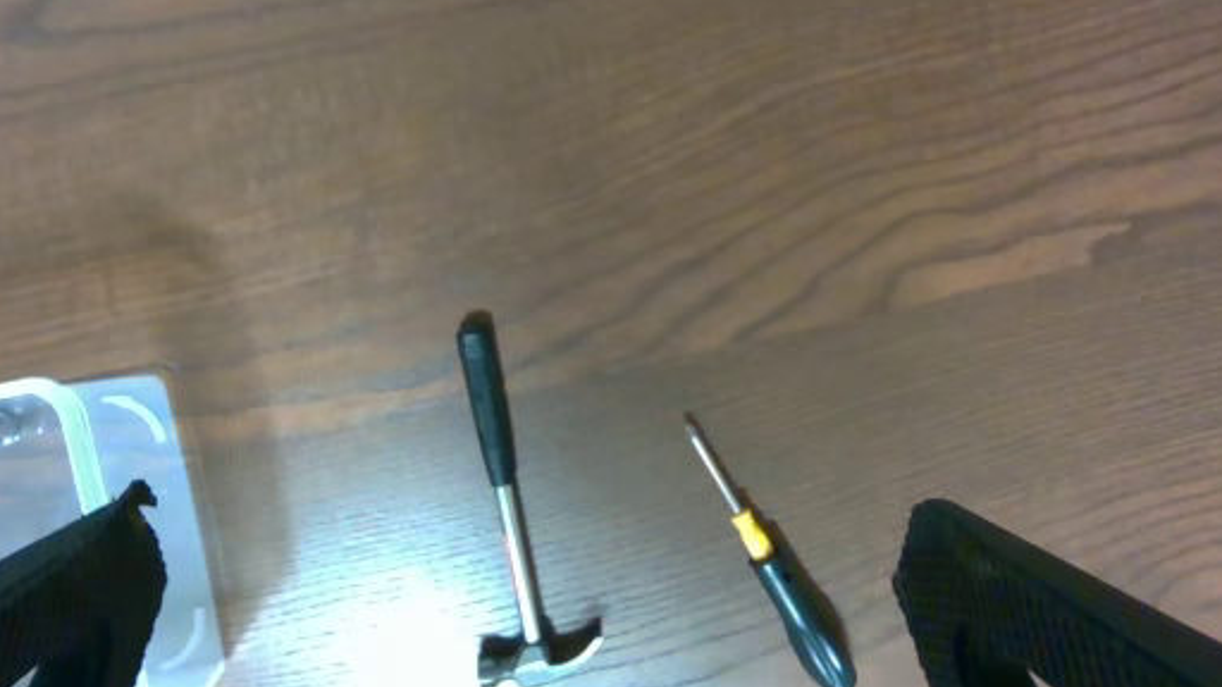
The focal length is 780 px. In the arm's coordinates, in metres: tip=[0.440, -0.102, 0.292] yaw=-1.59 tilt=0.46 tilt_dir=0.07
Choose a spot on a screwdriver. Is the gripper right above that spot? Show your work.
Screwdriver: pixel (824, 657)
Going straight down, the gripper lands at: (552, 366)
Offset right in the image ≈ 0.134 m
Offset up in the image ≈ -0.139 m
Image right, in the arm's axes = (cos(yaw), sin(yaw)) = (cos(-1.59), sin(-1.59)) = (-0.019, -1.000)
Image up, in the arm's axes = (-sin(yaw), cos(yaw)) = (1.000, -0.019)
Move = offset right · image right + offset up · image up = 0.134 · (-0.019, -1.000) + (-0.139) · (1.000, -0.019) = (-0.142, -0.131) m
Target = tip + move = (0.440, -0.102) + (-0.142, -0.131) = (0.298, -0.233) m
Length of the move = √((-0.142)² + (-0.131)²) = 0.193 m
Lined up (within 0.02 m)? 0.193 ≥ 0.02, so no
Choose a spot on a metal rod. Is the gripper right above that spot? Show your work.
Metal rod: pixel (516, 535)
Going straight down, the gripper lands at: (552, 366)
Offset right in the image ≈ -0.017 m
Offset up in the image ≈ -0.087 m
Image right, in the arm's axes = (cos(yaw), sin(yaw)) = (cos(-1.59), sin(-1.59)) = (-0.019, -1.000)
Image up, in the arm's axes = (-sin(yaw), cos(yaw)) = (1.000, -0.019)
Move = offset right · image right + offset up · image up = -0.017 · (-0.019, -1.000) + (-0.087) · (1.000, -0.019) = (-0.087, 0.019) m
Target = tip + move = (0.440, -0.102) + (-0.087, 0.019) = (0.353, -0.083) m
Length of the move = √((-0.087)² + 0.019²) = 0.089 m
Lined up (within 0.02 m)? 0.089 ≥ 0.02, so no
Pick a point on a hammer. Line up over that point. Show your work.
Hammer: pixel (533, 657)
Going straight down, the gripper lands at: (552, 366)
Offset right in the image ≈ -0.008 m
Offset up in the image ≈ -0.148 m
Image right, in the arm's axes = (cos(yaw), sin(yaw)) = (cos(-1.59), sin(-1.59)) = (-0.019, -1.000)
Image up, in the arm's axes = (-sin(yaw), cos(yaw)) = (1.000, -0.019)
Move = offset right · image right + offset up · image up = -0.008 · (-0.019, -1.000) + (-0.148) · (1.000, -0.019) = (-0.148, 0.011) m
Target = tip + move = (0.440, -0.102) + (-0.148, 0.011) = (0.292, -0.091) m
Length of the move = √((-0.148)² + 0.011²) = 0.148 m
Lined up before the move (within 0.02 m)? 0.148 ≥ 0.02, so no
